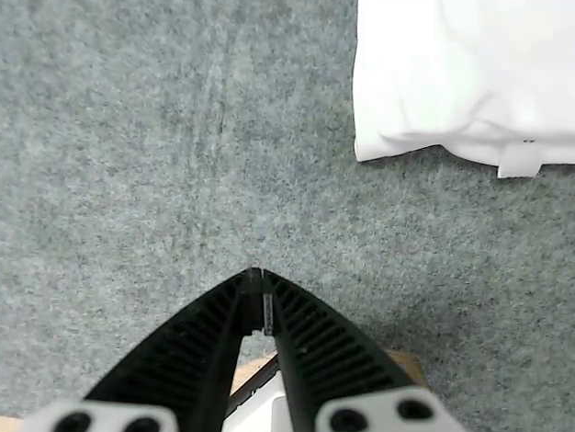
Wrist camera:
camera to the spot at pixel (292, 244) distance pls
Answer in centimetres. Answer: The camera is 18.8 cm from the spot at pixel (292, 244).
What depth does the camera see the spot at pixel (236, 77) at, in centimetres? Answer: Roughly 16.2 cm.
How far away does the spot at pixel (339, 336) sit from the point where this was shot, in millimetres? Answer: About 98 mm from the camera.
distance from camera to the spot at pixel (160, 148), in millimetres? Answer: The camera is 173 mm from the spot at pixel (160, 148).
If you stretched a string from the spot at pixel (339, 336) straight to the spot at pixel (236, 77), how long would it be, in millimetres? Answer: It comes to 109 mm.
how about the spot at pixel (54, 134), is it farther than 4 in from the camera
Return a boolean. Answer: True
